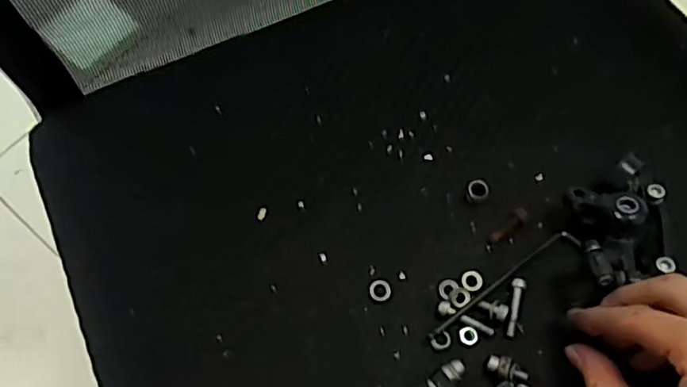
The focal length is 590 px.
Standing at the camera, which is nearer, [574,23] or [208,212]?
[208,212]

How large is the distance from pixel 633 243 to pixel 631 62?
139 millimetres

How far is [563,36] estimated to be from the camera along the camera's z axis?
1.352 feet

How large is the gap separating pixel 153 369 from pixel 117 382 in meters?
0.02

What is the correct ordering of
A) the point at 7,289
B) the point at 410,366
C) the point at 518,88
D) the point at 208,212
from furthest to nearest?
the point at 7,289 > the point at 518,88 > the point at 208,212 > the point at 410,366

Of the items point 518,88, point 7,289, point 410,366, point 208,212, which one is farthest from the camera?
point 7,289

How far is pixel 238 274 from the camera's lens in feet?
1.15

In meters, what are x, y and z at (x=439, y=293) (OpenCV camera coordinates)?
(0.056, 0.058, 0.346)

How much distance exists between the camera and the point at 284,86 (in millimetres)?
411

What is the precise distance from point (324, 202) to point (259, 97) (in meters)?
0.09

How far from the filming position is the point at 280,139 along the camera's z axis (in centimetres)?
39.3

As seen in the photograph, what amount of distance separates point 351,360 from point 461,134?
162 millimetres

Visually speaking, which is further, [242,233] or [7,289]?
[7,289]

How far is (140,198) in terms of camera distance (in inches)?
14.51

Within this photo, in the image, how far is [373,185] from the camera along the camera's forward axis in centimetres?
37.6

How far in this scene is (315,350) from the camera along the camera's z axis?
1.092 ft

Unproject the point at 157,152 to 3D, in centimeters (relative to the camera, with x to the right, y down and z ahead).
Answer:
(-12.0, -2.6, 38.5)

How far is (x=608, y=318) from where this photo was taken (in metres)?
0.29

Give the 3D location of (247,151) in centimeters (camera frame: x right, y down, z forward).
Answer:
(-6.3, -2.7, 38.8)

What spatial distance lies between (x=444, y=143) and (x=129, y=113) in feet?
0.70

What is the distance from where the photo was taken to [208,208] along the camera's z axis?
0.37m

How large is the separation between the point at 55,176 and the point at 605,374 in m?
0.35

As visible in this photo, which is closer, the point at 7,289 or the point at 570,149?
the point at 570,149
